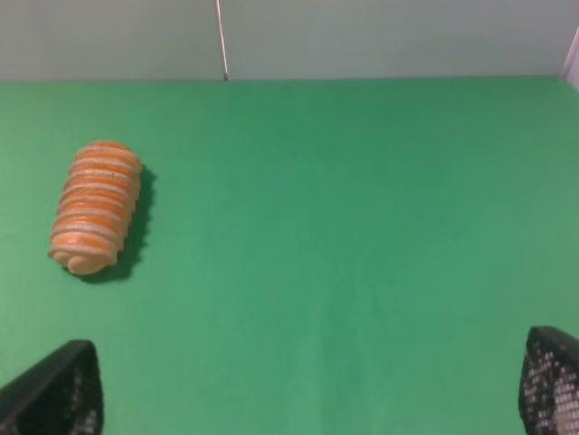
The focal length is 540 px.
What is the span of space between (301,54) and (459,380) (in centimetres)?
41.0

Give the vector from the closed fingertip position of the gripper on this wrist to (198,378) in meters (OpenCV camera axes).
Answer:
(-0.070, 0.085, 0.284)

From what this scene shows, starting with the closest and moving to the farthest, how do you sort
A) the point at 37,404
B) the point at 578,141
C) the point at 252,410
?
the point at 37,404
the point at 252,410
the point at 578,141

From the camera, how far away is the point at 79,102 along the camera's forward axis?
63.9 centimetres

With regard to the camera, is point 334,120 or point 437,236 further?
point 334,120

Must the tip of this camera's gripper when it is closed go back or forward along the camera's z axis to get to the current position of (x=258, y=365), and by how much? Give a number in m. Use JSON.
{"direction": "forward", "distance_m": 0.290}

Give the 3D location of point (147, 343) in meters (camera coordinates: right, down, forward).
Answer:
(-0.108, 0.095, 0.425)

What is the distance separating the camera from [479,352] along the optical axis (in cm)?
41.3

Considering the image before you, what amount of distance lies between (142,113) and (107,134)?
0.050 metres

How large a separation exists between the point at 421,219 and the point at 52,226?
13.48 inches

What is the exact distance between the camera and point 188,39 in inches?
24.31

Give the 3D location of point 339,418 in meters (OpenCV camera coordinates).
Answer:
(0.036, 0.136, 0.380)

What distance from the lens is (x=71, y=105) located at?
0.636 meters

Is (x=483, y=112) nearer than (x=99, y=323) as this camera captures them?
No

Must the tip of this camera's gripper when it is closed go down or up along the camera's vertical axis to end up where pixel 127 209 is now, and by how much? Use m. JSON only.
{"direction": "up", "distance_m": 0.041}

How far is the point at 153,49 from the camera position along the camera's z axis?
62.8 centimetres

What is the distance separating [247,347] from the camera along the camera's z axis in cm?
42.0

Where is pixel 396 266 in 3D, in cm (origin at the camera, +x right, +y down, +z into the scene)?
(9.4, 3.9, 47.0)

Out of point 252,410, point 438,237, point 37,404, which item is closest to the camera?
point 37,404

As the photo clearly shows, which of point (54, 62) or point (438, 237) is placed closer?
point (438, 237)

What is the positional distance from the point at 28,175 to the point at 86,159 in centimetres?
10.2

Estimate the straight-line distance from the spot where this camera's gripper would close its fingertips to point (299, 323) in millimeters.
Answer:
318

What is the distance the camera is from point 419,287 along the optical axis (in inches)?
17.90

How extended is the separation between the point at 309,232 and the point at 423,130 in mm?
199

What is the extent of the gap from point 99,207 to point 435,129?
363mm

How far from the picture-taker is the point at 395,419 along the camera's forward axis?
379 mm

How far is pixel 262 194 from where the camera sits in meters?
0.535
